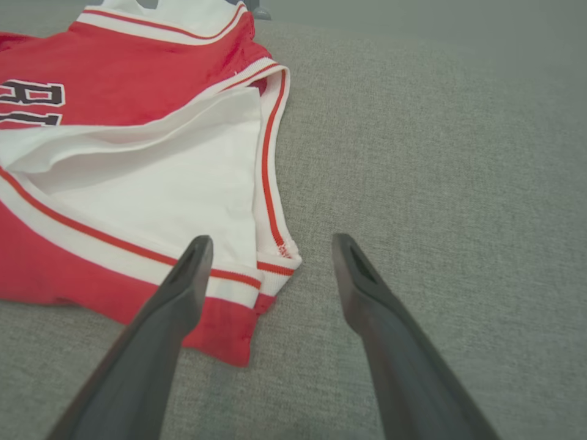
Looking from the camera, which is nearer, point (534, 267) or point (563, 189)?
point (534, 267)

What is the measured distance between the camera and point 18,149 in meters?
0.120

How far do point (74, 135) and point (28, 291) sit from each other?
0.239ft

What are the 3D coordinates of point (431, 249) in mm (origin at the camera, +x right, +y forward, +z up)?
(71, 165, -15)

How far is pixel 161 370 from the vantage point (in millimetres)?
65

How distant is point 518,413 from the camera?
0.132 metres

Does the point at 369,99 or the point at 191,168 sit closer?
the point at 191,168

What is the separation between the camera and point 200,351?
12.8 cm

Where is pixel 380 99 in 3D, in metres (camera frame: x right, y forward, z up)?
(0.062, 0.227, 0.088)

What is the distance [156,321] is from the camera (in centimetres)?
6.9

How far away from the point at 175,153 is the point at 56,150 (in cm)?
5.6

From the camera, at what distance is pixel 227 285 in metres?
0.124

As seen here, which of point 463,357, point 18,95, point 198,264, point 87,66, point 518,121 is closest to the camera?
point 198,264

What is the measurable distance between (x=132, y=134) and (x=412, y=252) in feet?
0.506

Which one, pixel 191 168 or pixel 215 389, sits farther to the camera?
pixel 191 168

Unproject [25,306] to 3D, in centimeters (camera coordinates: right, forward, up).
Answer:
(-12.6, 12.7, -4.1)

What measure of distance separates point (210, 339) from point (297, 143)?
0.128 meters

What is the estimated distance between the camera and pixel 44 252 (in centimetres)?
11.8

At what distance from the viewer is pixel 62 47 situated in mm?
211

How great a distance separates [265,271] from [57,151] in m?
0.111

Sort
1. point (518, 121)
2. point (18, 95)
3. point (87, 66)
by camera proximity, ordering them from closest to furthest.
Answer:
1. point (18, 95)
2. point (87, 66)
3. point (518, 121)

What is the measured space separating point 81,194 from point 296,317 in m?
0.118

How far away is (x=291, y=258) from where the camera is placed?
144 millimetres
